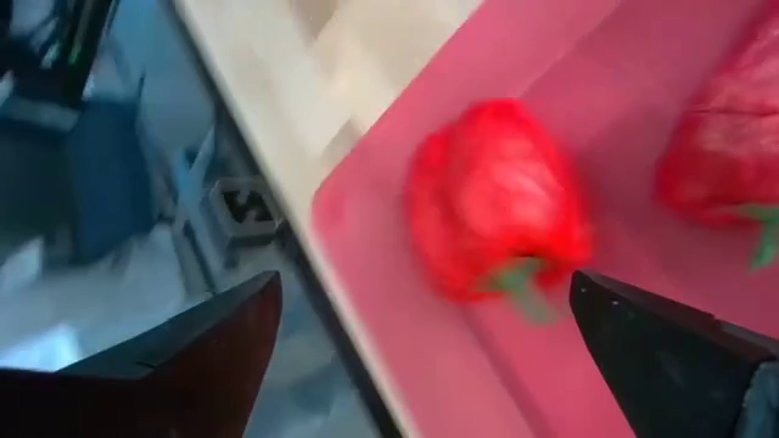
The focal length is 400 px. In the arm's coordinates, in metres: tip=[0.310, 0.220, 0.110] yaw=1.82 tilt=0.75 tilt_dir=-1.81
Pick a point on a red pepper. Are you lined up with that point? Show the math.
Red pepper: pixel (498, 219)
Where the gripper would land, going straight down: (514, 264)
Gap right in the image ≈ -0.005 m
Gap up in the image ≈ 0.017 m
Image right, in the arm's axes = (cos(yaw), sin(yaw)) = (cos(1.82), sin(1.82)) = (-0.247, 0.969)
Image up, in the arm's axes = (-sin(yaw), cos(yaw)) = (-0.969, -0.247)
Move = gap right · image right + gap up · image up = -0.005 · (-0.247, 0.969) + 0.017 · (-0.969, -0.247) = (-0.015, -0.009) m
New position = tip + move = (0.310, 0.220) + (-0.015, -0.009) = (0.295, 0.211) m
Length of the move = √((-0.015)² + (-0.009)²) = 0.017 m
Lined up (within 0.02 m)? 0.017 < 0.02, so yes
